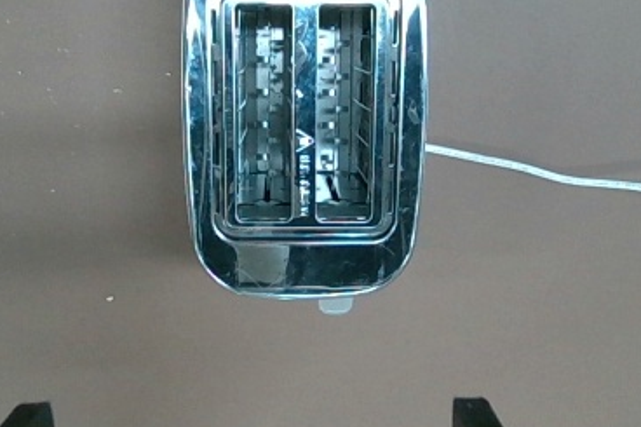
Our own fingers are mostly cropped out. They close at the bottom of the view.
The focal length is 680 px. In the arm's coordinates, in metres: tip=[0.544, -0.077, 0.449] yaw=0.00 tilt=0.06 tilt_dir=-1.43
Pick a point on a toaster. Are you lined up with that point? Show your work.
Toaster: pixel (305, 147)
Going straight down, the gripper lands at: (275, 166)
Offset right in the image ≈ 0.021 m
Offset up in the image ≈ 0.023 m
Image right, in the arm's axes = (cos(yaw), sin(yaw)) = (cos(0.00), sin(0.00)) = (1.000, 0.000)
Image up, in the arm's axes = (-sin(yaw), cos(yaw)) = (0.000, 1.000)
Move = offset right * image right + offset up * image up = 0.021 * (1.000, 0.000) + 0.023 * (0.000, 1.000) = (0.021, 0.023) m
New position = tip + move = (0.544, -0.077) + (0.021, 0.023) = (0.565, -0.054) m
Length of the move = sqrt(0.021^2 + 0.023^2) = 0.031 m
Lined up (within 0.02 m)? 0.031 >= 0.02, so no
